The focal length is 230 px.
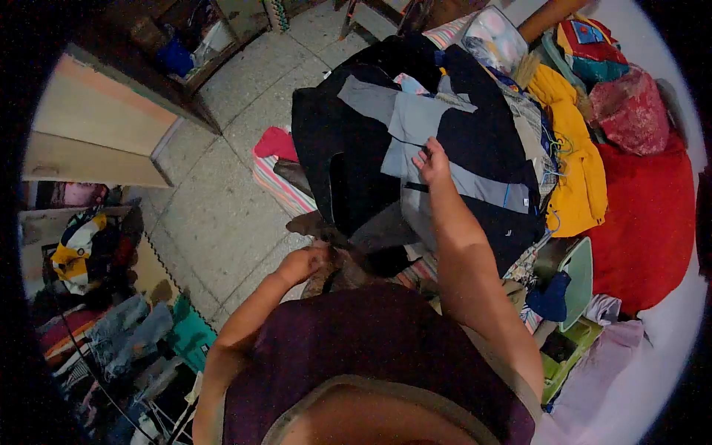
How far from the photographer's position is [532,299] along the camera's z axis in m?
0.829

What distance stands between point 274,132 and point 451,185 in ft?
1.916

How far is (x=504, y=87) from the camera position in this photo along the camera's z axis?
0.529 metres

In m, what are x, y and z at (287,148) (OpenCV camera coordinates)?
(-0.250, -0.238, 0.666)

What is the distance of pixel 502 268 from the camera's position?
0.623 m

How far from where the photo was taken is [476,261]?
0.332 m

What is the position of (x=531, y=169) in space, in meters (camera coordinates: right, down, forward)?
(0.482, -0.160, 0.529)

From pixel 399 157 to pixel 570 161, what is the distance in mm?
648

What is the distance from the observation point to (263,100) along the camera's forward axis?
3.956 ft

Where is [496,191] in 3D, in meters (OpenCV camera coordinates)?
(0.375, -0.092, 0.578)

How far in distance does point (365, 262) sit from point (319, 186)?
1.028ft

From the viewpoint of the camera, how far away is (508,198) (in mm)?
563

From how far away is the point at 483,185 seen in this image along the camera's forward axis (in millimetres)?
592

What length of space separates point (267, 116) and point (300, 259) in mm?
1140

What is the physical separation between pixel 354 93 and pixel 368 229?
43.8 cm

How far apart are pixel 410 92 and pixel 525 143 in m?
0.389

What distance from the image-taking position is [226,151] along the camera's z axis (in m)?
1.217

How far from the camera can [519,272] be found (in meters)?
0.804
